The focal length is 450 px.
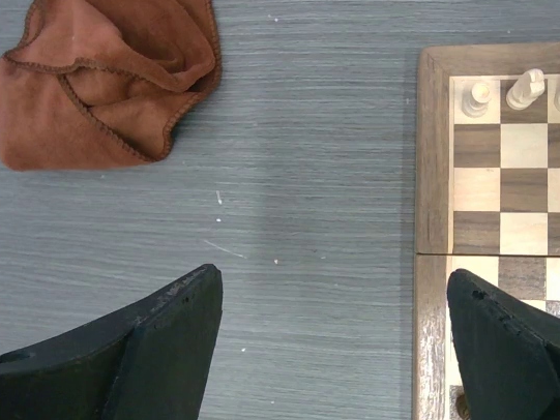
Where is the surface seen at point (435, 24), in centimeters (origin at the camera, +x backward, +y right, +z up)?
(-32.4, 11.6, 13.8)

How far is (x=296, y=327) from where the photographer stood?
13.31 inches

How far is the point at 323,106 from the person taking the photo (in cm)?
34.2

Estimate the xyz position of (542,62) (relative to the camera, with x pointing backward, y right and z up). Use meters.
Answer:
(-0.279, 0.175, 0.099)

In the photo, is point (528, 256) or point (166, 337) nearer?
point (166, 337)

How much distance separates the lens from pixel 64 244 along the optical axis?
39.2cm

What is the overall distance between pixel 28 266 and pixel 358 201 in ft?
0.921

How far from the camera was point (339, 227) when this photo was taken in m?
0.334

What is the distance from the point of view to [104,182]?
1.267 feet

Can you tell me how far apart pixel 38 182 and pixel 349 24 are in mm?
285

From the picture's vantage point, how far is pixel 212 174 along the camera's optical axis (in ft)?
1.188

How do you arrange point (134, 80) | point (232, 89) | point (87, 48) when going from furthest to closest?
1. point (232, 89)
2. point (134, 80)
3. point (87, 48)

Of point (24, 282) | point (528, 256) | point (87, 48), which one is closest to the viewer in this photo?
point (528, 256)

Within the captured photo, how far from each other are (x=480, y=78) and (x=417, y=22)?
71 millimetres

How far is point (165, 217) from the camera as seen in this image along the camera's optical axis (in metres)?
0.371

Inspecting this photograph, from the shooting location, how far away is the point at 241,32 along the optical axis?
1.190 ft

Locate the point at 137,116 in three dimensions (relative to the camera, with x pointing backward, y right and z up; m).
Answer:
(-0.347, -0.103, 0.068)

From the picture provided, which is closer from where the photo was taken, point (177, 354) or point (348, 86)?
point (177, 354)

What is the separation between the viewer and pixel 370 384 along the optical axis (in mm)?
321

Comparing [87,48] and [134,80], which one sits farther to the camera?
[134,80]

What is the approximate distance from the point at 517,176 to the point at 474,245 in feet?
0.177

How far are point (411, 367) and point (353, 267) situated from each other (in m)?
0.085

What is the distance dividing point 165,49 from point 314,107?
4.84 inches
